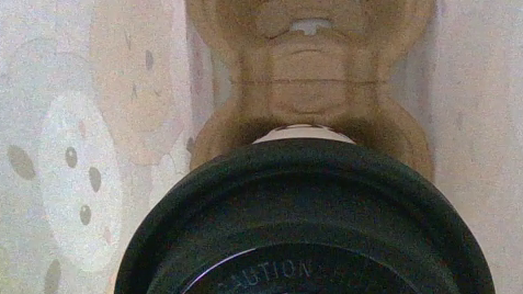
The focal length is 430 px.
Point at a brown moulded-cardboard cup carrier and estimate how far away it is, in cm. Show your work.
Position in the image: (293, 77)
Edges: (203, 38), (417, 38)
Span in the image = 417 - 203 = 214 px
Real span: about 9.6 cm
Distance from the camera = focal length * real span / span in the image = 430 * 9.6 / 214 = 19.3 cm
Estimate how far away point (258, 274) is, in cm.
8.0
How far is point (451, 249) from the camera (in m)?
0.093
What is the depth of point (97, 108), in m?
0.122
